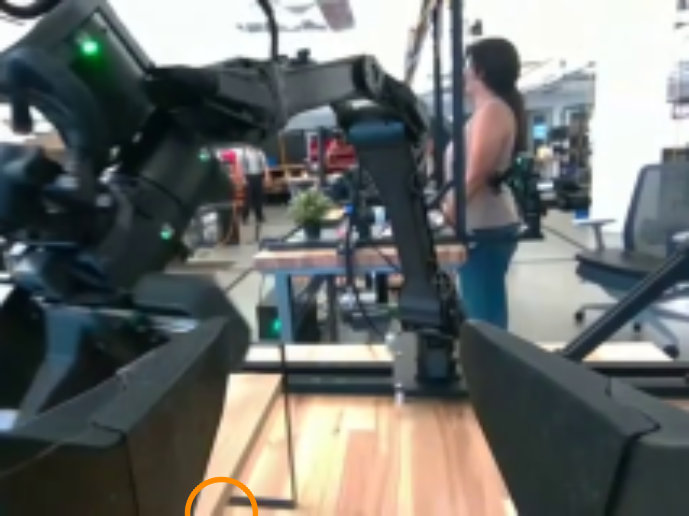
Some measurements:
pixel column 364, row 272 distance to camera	1.74 m
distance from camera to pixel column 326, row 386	0.69 m
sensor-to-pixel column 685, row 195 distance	2.83 m
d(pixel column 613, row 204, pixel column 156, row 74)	4.38 m
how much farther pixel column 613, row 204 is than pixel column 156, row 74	3.71 m
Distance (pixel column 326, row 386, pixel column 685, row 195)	2.99 m
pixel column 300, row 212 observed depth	2.05 m
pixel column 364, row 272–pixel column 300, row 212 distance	0.48 m
